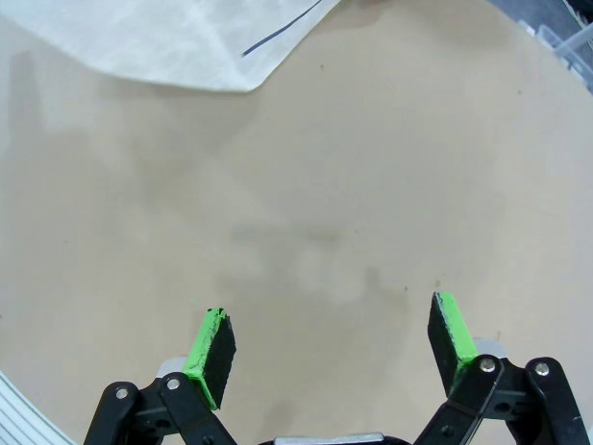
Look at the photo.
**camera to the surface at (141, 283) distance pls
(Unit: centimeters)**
Its depth is about 24.4 centimeters.

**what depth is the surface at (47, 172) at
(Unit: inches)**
About 9.6 inches.

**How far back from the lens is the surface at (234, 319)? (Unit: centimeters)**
It's 24.7 centimeters away.

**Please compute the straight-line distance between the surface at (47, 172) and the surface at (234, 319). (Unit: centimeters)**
That's roughly 20.3 centimeters.

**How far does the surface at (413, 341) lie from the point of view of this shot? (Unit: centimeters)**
I'd say 25.7 centimeters.

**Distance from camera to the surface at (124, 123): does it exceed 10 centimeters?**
yep

